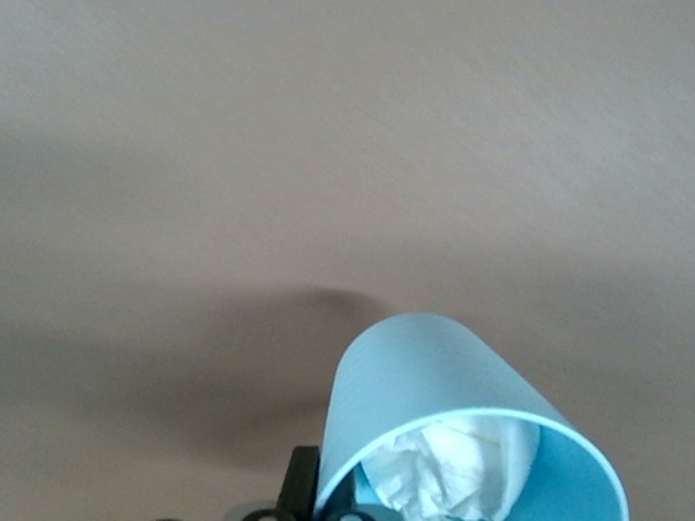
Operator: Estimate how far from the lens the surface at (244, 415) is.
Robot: approximately 0.241 m
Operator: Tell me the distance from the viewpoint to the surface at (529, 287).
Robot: approximately 0.243 m
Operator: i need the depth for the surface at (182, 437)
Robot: approximately 0.240 m
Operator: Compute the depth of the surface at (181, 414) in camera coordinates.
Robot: approximately 0.238 m
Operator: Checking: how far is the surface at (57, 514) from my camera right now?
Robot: approximately 0.240 m
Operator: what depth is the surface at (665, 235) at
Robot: approximately 0.245 m
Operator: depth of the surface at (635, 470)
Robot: approximately 0.264 m
